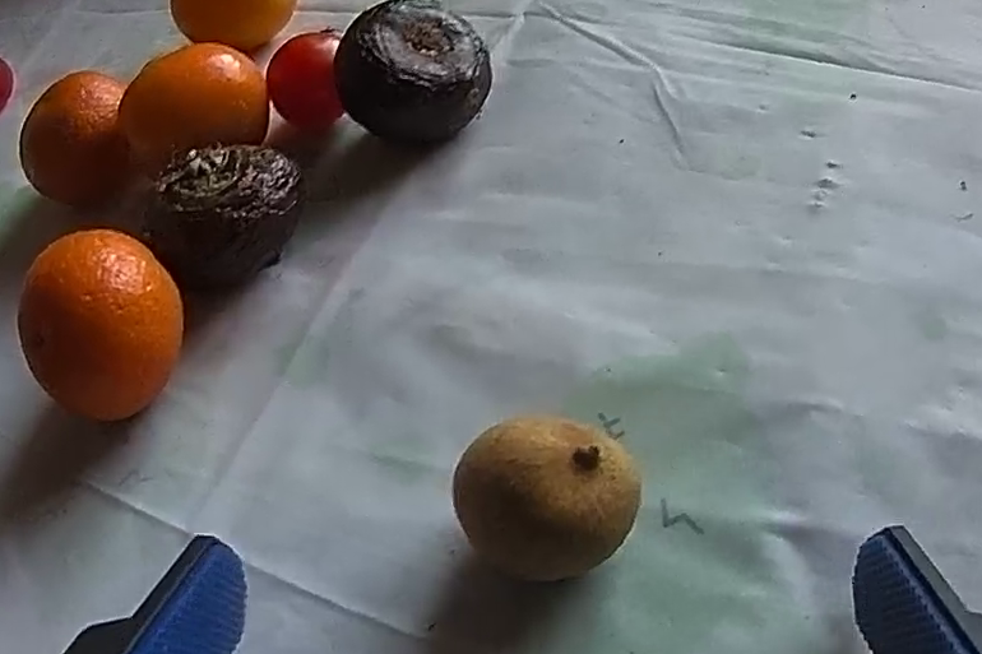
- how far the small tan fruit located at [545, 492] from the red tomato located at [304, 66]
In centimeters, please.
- 14.0 cm.
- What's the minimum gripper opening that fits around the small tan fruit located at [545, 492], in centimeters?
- 2.8 cm.
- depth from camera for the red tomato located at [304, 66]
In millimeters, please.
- 194 mm.
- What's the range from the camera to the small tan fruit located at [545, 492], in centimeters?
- 11.0 cm.
